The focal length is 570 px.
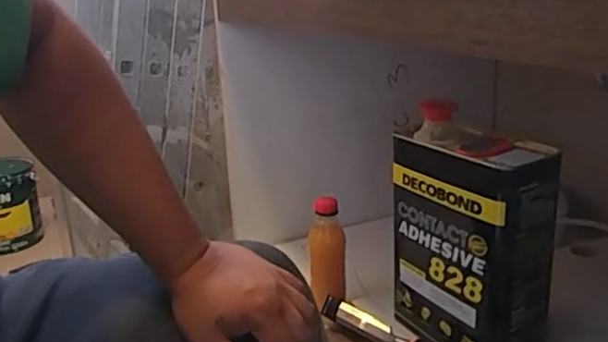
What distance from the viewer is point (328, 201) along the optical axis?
0.764 metres

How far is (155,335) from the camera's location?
18.01 inches

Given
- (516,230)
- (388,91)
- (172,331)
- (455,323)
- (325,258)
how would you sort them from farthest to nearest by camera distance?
(388,91), (325,258), (455,323), (516,230), (172,331)

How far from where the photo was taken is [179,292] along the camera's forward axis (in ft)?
1.508

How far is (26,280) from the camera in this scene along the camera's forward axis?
478mm

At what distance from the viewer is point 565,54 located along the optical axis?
33.1 cm

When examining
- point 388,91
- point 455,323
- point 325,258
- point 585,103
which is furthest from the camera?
point 388,91

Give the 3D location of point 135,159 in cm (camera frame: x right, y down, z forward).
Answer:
(-13.5, -0.9, 44.5)

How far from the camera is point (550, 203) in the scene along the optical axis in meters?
0.573

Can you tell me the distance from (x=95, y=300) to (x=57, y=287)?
1.44 inches

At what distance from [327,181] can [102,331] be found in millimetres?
614

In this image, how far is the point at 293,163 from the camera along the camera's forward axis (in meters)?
1.020

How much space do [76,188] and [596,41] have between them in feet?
1.262

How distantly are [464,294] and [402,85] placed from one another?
1.633ft

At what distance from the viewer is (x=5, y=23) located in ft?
1.097

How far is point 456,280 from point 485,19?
32.4 centimetres

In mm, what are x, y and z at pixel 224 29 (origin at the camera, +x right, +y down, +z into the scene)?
(-137, -245, 961)

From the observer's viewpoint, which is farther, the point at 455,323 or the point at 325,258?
the point at 325,258

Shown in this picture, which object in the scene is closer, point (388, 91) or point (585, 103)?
point (585, 103)

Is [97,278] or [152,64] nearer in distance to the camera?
[97,278]

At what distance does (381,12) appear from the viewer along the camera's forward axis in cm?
47.4

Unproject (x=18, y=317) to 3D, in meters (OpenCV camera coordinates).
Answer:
(-0.228, 0.117, 0.447)

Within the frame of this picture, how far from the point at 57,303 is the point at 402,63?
0.738m
